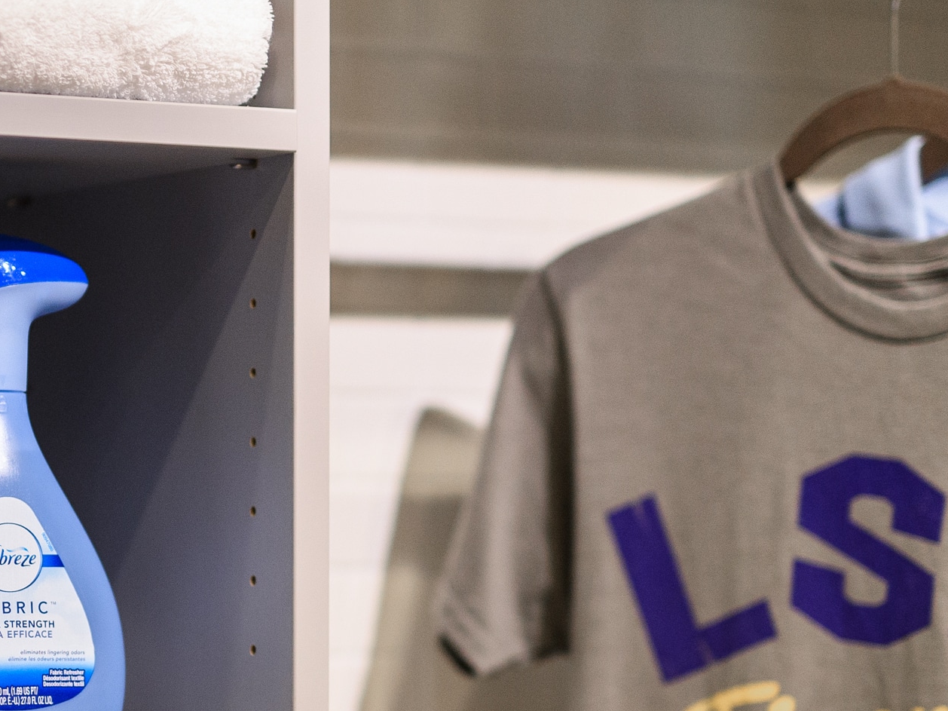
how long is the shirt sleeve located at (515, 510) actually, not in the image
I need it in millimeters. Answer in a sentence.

The overall length of the shirt sleeve located at (515, 510) works out to 232 millimeters.

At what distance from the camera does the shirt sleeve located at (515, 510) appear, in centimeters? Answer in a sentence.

The camera is separated from the shirt sleeve located at (515, 510) by 157.7 centimeters.

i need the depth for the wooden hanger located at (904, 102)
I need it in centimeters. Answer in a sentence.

The camera sees the wooden hanger located at (904, 102) at a depth of 151.4 centimeters.

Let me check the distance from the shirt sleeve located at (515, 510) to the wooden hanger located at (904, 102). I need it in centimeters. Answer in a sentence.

distance from the shirt sleeve located at (515, 510) to the wooden hanger located at (904, 102) is roughly 31.8 centimeters

